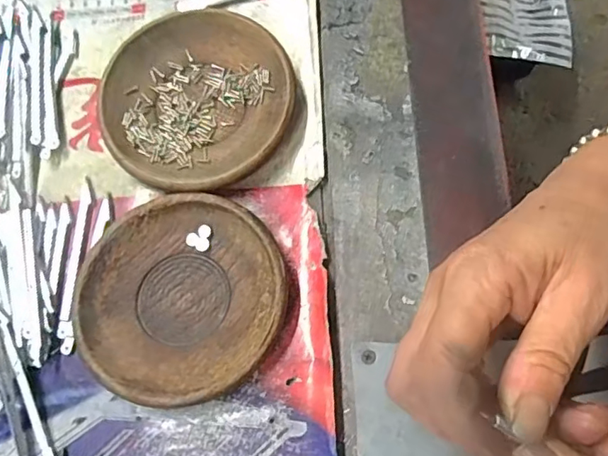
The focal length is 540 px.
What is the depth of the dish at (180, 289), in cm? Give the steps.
Opposite edges: (72, 301), (288, 301)
True span: about 11.8 cm
Span in the image = 288 - 72 = 216 px
Distance from the camera = focal length * true span / span in the image = 540 * 11.8 / 216 = 29.5 cm
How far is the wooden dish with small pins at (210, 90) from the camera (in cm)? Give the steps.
Opposite edges: (97, 101), (297, 100)
True span: about 11.9 cm
Span in the image = sqrt((297 - 97)^2 + (101 - 100)^2) = 200 px
Distance from the camera = focal length * true span / span in the image = 540 * 11.9 / 200 = 32.1 cm
